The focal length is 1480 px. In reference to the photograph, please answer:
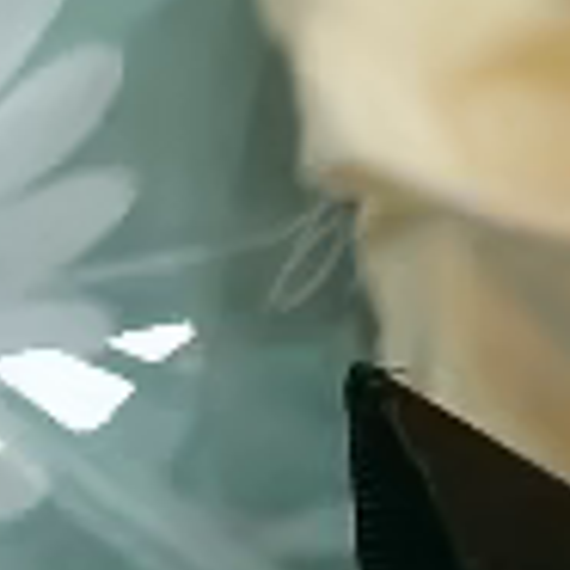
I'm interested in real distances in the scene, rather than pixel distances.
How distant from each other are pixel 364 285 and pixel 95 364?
6.2cm

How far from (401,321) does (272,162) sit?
0.135 ft

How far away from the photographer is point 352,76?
0.223 metres

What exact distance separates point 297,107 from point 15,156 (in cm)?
5.5

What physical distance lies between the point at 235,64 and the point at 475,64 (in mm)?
39

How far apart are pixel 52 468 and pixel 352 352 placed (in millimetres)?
69

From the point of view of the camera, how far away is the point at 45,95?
0.644 feet

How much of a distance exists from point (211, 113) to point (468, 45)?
42 mm

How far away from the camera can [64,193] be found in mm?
205

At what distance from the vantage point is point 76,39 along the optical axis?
7.75 inches

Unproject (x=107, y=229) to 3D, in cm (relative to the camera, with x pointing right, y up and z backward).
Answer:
(-2.6, 0.8, -21.4)

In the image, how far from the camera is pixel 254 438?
25.9 cm

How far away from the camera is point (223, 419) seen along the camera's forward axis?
0.824 ft

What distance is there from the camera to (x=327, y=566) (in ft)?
0.957

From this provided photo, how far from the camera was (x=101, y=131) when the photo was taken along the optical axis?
20.6 cm

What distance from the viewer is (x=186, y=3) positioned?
0.686ft

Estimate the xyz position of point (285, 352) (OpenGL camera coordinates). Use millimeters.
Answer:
(0, -12, -257)

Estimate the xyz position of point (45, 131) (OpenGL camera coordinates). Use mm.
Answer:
(-33, 21, -199)
